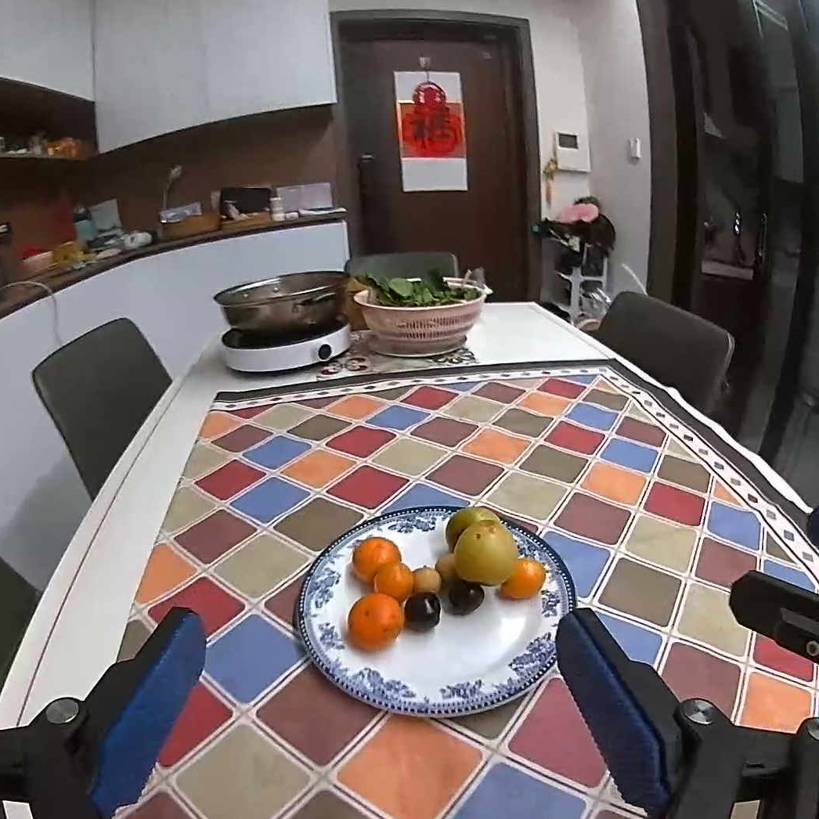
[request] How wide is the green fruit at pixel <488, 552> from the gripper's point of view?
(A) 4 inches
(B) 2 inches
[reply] B
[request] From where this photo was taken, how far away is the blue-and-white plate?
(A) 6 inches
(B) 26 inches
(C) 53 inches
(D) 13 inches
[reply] D
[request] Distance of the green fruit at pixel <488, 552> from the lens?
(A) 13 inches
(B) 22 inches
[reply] A
